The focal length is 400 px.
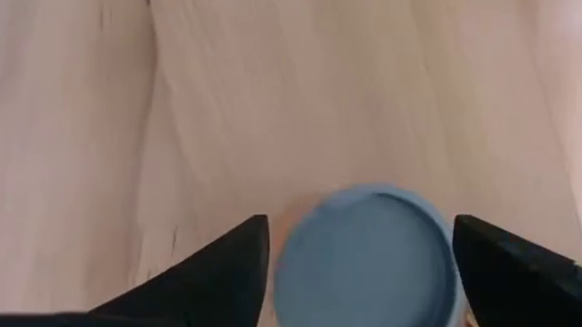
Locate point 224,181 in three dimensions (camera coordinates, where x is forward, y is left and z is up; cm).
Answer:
(18.3, 2.9, -0.8)

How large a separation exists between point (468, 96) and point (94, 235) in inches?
8.17

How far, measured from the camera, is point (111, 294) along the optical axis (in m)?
0.213

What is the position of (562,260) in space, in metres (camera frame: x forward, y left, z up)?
(0.073, -0.053, -0.019)

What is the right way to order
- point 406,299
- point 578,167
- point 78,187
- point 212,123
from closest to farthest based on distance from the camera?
point 406,299
point 212,123
point 78,187
point 578,167

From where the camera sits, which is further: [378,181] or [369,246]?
[378,181]

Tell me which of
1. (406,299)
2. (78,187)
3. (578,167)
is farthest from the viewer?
(578,167)

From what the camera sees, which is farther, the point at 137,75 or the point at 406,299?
the point at 137,75

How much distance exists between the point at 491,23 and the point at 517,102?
4.7 cm

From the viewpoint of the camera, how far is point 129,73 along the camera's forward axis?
0.226m

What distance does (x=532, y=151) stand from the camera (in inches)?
8.03

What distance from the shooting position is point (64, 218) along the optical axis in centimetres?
21.4

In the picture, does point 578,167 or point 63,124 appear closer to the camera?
point 63,124

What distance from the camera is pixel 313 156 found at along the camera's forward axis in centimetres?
18.9

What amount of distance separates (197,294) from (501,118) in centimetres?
19.4

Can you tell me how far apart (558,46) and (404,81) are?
0.500 ft

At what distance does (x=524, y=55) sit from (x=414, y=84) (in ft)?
0.237

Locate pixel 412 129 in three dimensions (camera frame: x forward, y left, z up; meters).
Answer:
(0.197, -0.062, 0.017)

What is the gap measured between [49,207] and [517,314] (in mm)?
216

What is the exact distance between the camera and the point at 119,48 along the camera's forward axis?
0.227 metres

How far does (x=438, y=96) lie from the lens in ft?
0.660

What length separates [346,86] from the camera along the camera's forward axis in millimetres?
196

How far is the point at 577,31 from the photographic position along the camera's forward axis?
0.269 metres
